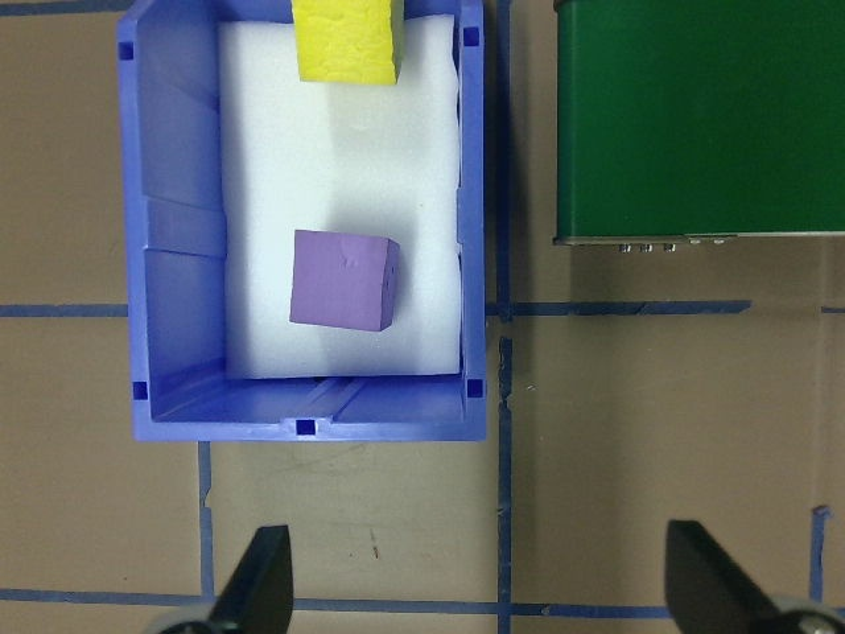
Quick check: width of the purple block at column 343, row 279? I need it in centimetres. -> 6.9 cm.
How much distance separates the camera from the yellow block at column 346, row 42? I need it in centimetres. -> 37.3 cm.
